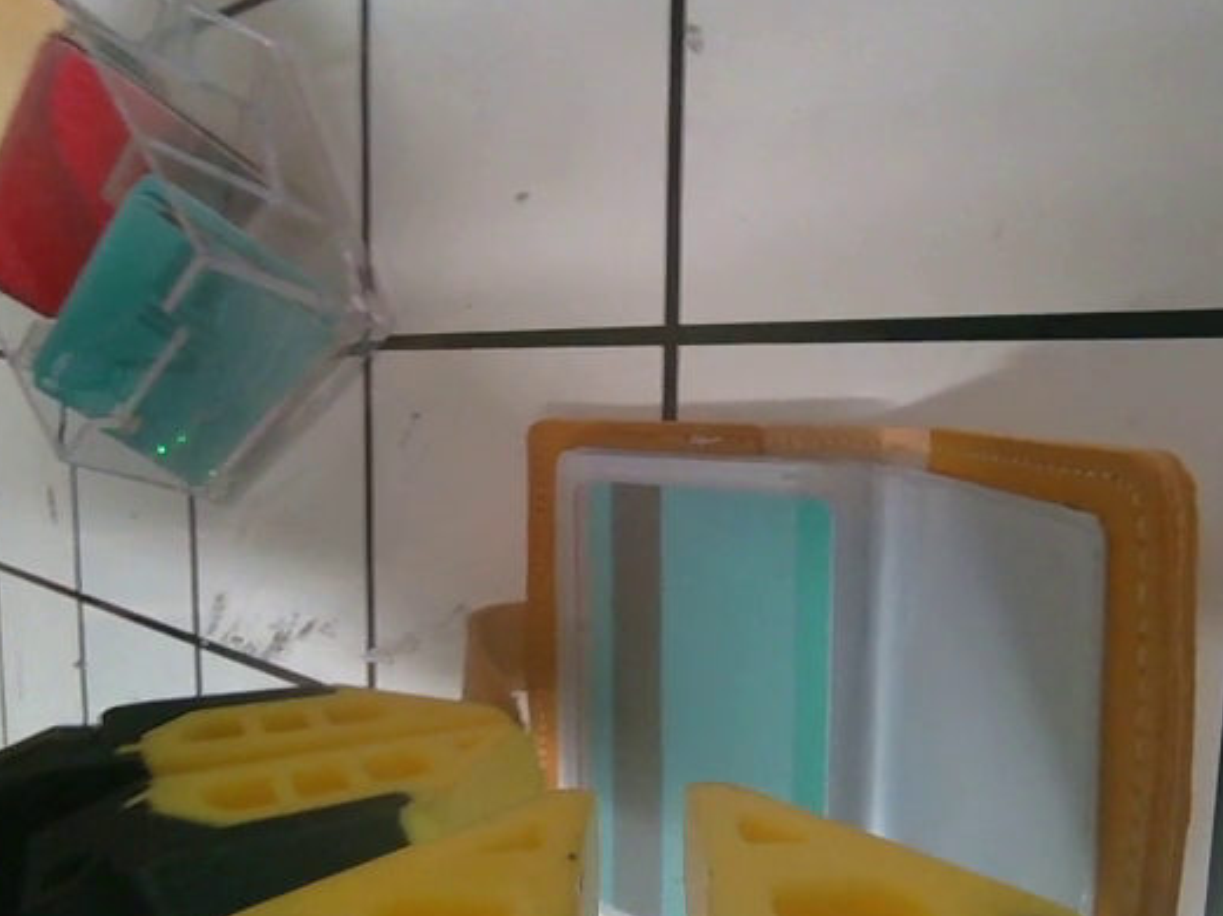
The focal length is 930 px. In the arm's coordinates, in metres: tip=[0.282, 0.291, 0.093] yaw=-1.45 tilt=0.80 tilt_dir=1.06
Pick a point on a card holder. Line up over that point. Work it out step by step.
Card holder: at (1142, 503)
Going straight down, the gripper lands at: (920, 694)
Gap right in the image ≈ 0.031 m
Gap up in the image ≈ 0.030 m
Image right, in the arm's axes = (cos(yaw), sin(yaw)) = (cos(-1.45), sin(-1.45)) = (0.121, -0.993)
Image up, in the arm's axes = (-sin(yaw), cos(yaw)) = (0.993, 0.121)
Move = gap right · image right + gap up · image up = 0.031 · (0.121, -0.993) + 0.030 · (0.993, 0.121) = (0.034, -0.027) m
Target = tip + move = (0.282, 0.291) + (0.034, -0.027) = (0.316, 0.264) m
Length of the move = √(0.034² + (-0.027)²) = 0.043 m
Lined up already (within 0.02 m)? 0.043 ≥ 0.02, so no
